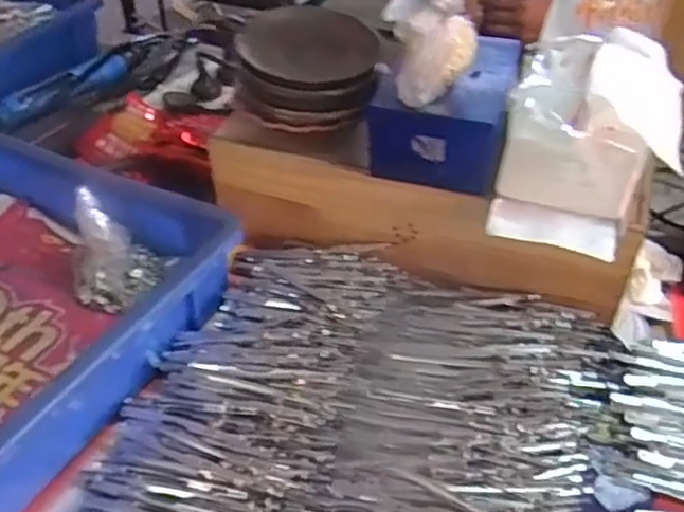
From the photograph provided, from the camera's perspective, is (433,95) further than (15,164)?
No

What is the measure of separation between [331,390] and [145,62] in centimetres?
54.8

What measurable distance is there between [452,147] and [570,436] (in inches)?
8.16

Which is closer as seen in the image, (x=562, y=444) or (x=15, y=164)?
(x=562, y=444)

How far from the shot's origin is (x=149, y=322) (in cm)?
46.5

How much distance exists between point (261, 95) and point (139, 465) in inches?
11.47

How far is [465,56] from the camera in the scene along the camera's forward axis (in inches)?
20.13

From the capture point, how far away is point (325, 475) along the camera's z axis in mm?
438

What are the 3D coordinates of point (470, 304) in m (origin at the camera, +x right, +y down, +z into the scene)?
(0.098, 0.037, 0.534)

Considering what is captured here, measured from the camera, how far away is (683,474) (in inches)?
17.13

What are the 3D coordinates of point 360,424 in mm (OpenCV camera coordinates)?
(12, 112, 463)

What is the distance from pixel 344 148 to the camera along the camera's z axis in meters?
0.55

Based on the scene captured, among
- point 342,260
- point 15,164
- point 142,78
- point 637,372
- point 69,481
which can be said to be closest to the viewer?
point 69,481

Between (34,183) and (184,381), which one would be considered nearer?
(184,381)

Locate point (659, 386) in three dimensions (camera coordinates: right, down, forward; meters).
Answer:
(0.219, 0.090, 0.483)

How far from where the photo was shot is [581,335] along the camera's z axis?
19.32 inches

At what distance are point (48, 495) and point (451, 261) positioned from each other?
324 millimetres

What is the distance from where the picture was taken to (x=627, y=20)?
29.07 inches

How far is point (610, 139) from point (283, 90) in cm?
24.9

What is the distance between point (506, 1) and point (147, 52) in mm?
678

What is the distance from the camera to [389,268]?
559 millimetres

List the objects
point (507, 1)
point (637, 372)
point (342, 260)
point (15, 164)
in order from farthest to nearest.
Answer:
point (507, 1) > point (15, 164) > point (342, 260) > point (637, 372)

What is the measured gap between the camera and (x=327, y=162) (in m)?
0.56
